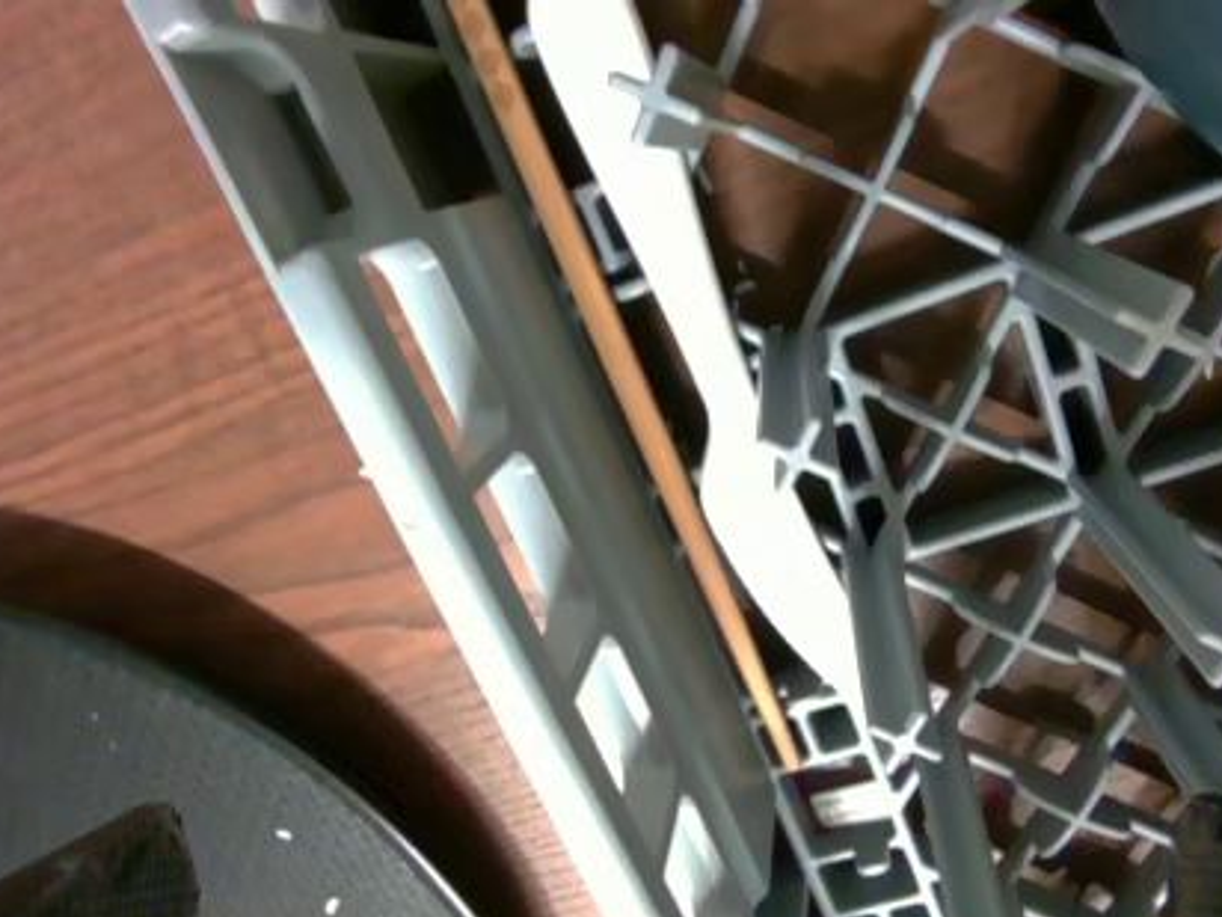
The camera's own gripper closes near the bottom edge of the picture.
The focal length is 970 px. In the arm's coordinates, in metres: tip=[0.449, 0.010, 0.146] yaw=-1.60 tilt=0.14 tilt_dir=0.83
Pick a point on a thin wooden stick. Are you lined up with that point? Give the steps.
Thin wooden stick: at (707, 559)
Spot straight below the gripper: (744, 500)
Gap right in the image ≈ -0.009 m
Gap up in the image ≈ -0.016 m
Image right, in the arm's axes = (cos(yaw), sin(yaw)) = (cos(-1.60), sin(-1.60)) = (-0.029, -1.000)
Image up, in the arm's axes = (-sin(yaw), cos(yaw)) = (1.000, -0.029)
Move = gap right × image right + gap up × image up = -0.009 × (-0.029, -1.000) + (-0.016) × (1.000, -0.029) = (-0.016, 0.009) m
Goal = tip + move = (0.449, 0.010) + (-0.016, 0.009) = (0.433, 0.019) m
Length of the move = √((-0.016)² + 0.009²) = 0.018 m
Lined up (within 0.02 m)? 0.018 < 0.02, so yes
